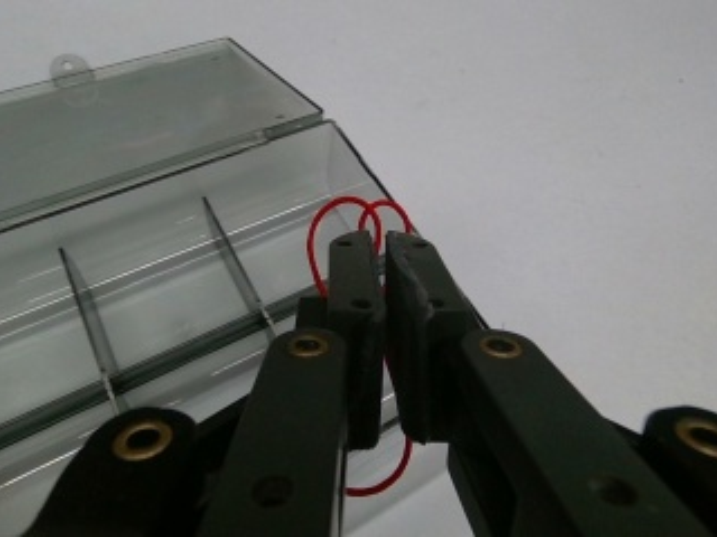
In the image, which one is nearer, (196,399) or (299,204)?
(196,399)

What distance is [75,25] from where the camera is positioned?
0.287 meters

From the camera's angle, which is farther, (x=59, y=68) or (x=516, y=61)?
(x=516, y=61)

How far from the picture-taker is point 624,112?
305 mm

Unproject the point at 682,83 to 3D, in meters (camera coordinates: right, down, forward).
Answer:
(0.217, -0.124, 0.329)

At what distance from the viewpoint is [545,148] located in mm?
279

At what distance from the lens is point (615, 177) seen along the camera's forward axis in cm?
27.5

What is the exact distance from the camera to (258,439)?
5.6 centimetres

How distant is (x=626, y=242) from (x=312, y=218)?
0.161 meters

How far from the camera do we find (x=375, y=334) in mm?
82

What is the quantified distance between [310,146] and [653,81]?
0.818 feet

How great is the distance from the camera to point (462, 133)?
0.276 meters

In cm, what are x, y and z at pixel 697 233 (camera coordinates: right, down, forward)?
(18.0, -1.8, 26.2)

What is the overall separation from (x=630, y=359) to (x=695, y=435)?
176mm

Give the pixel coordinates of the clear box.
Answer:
(81,224)

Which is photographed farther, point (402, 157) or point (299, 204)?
point (402, 157)

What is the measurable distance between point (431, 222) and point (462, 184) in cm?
3.2

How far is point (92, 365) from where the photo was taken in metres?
0.187
